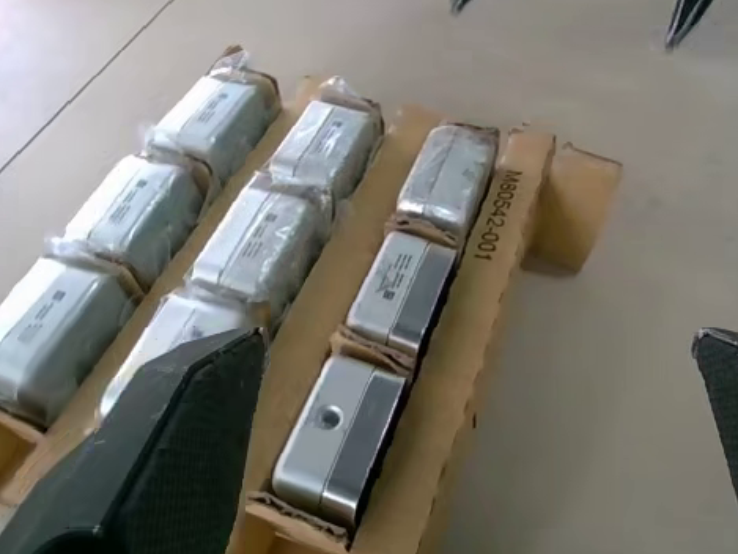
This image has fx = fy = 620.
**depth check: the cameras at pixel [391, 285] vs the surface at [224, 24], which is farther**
the surface at [224, 24]

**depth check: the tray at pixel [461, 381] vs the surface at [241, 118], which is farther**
the surface at [241, 118]

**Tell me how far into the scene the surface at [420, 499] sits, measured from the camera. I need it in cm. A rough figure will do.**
15 cm

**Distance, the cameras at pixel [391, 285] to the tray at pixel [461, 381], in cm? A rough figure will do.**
3 cm

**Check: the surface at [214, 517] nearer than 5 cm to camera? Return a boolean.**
false

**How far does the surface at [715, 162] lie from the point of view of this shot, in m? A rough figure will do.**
0.26 m

